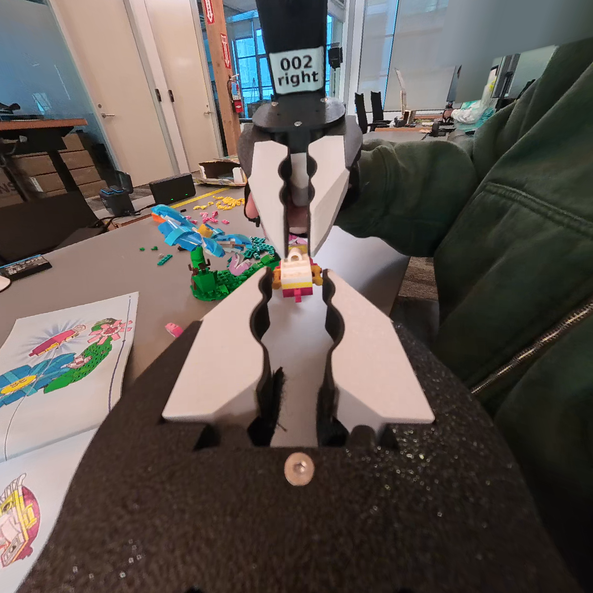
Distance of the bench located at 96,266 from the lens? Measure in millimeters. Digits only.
403
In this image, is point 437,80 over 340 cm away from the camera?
yep
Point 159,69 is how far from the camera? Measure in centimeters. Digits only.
338.2
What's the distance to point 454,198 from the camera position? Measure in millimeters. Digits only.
286
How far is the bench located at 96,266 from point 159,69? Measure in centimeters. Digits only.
452.7
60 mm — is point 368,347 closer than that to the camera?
nope
